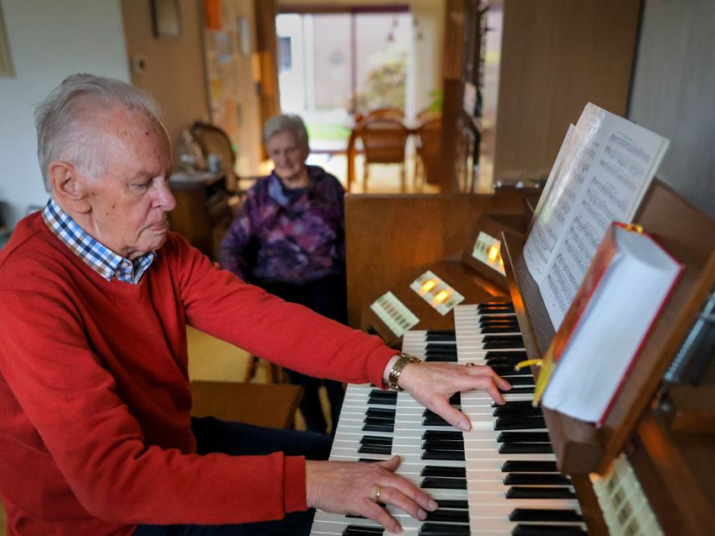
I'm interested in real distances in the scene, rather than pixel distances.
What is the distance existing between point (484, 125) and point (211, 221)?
7.03ft

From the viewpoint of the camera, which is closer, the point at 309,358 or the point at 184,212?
the point at 309,358

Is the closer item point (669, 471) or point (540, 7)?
point (669, 471)

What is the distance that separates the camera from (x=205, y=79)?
5.22m

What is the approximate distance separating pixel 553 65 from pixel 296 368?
1.70 m

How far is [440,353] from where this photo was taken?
4.88 ft

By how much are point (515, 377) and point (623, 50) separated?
5.07ft

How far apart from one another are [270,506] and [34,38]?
3.78 metres

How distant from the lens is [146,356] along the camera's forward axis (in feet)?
4.01

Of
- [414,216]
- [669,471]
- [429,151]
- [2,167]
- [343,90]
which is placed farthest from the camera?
[343,90]

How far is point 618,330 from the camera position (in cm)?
68

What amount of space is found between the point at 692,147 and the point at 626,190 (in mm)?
942

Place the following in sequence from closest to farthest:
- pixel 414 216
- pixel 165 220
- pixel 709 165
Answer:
pixel 165 220, pixel 709 165, pixel 414 216

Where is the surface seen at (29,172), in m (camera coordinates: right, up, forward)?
(-2.30, 0.67, 3.98)

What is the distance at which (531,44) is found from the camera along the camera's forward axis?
2317 mm

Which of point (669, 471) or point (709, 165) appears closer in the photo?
point (669, 471)

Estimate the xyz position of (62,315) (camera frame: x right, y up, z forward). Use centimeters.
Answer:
(-52, -8, 100)

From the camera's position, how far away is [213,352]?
328 centimetres

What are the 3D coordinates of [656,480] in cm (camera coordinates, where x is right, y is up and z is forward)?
(35, -25, 69)

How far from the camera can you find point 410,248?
194 centimetres

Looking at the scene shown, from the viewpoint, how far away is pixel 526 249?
131 cm

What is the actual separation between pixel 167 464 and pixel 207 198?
132 inches

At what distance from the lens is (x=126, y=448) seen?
936mm
